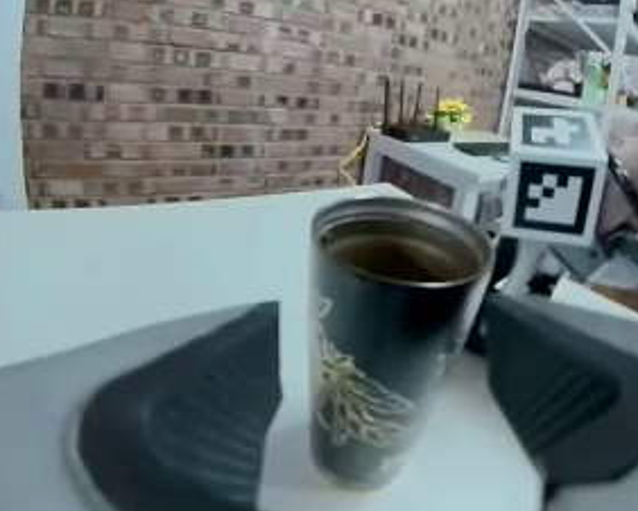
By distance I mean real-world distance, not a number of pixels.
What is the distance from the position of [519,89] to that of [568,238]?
68.92 inches

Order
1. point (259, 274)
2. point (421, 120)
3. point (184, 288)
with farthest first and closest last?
1. point (421, 120)
2. point (259, 274)
3. point (184, 288)

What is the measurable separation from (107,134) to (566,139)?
3.646ft

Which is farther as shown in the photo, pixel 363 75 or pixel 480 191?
pixel 363 75

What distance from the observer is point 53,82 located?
2.485 ft

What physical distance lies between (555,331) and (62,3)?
116.3cm

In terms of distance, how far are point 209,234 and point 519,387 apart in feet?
1.383

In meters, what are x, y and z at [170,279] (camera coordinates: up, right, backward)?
(-0.030, -0.156, -0.365)

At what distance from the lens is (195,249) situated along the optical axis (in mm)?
417

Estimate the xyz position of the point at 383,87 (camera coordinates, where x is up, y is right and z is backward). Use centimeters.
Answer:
(65.8, 25.1, -120.4)

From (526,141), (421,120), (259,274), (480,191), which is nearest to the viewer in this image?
(526,141)

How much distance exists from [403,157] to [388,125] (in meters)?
0.155

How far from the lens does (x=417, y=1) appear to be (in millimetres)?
1050

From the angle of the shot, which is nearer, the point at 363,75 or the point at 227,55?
the point at 227,55

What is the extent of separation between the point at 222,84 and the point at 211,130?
15.1 centimetres

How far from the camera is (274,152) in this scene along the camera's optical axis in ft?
3.816

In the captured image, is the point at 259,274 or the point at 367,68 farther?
the point at 367,68

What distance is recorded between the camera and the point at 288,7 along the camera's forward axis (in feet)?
2.939

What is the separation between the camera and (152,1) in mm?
741

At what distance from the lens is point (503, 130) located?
161.0cm

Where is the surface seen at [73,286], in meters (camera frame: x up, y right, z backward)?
(-0.045, -0.245, -0.324)

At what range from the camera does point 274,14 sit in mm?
893

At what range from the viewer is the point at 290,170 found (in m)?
1.230
